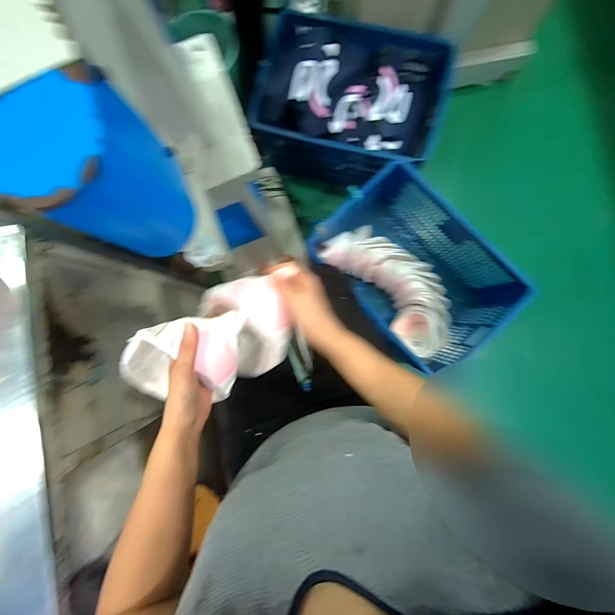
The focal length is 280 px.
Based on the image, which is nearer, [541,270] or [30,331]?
[30,331]

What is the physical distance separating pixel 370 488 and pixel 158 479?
0.811 feet

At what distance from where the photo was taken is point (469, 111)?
1599mm

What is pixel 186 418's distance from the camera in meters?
0.332

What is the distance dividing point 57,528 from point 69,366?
0.235m

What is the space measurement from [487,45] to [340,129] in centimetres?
117.6

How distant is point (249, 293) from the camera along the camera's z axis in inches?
15.58

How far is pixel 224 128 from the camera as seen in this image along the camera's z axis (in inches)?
20.54

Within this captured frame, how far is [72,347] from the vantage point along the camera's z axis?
0.476 meters

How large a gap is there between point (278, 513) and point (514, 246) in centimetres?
183.1

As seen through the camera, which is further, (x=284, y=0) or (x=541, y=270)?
(x=541, y=270)

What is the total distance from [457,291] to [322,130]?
2.676 ft

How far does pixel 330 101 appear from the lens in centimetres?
86.8

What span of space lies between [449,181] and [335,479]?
84.51 inches

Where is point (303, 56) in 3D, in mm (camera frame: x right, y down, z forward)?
(-13, -781, 872)

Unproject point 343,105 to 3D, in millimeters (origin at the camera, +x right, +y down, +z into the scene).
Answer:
(118, -663, 917)

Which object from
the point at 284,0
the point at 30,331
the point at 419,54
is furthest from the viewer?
the point at 284,0

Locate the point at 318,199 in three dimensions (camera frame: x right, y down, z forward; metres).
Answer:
(0.049, -0.492, 1.270)

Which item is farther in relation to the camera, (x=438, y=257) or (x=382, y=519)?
(x=438, y=257)

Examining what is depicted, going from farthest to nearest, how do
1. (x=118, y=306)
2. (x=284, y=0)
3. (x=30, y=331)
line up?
(x=284, y=0) > (x=118, y=306) > (x=30, y=331)

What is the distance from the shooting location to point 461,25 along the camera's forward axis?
0.992 meters

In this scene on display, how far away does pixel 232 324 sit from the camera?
383mm

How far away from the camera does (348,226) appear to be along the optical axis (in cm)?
101.9
